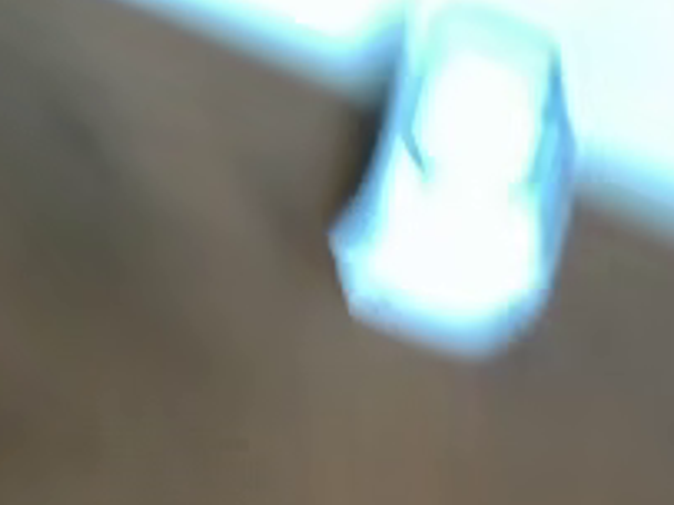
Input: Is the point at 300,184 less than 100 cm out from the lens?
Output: Yes.
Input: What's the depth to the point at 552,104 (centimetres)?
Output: 55.3 cm.
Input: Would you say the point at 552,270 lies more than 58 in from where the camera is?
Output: No.
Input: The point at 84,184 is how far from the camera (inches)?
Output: 20.0 in.
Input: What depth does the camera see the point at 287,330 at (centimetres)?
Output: 52.5 cm.
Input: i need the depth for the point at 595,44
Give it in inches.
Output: 23.4 in.
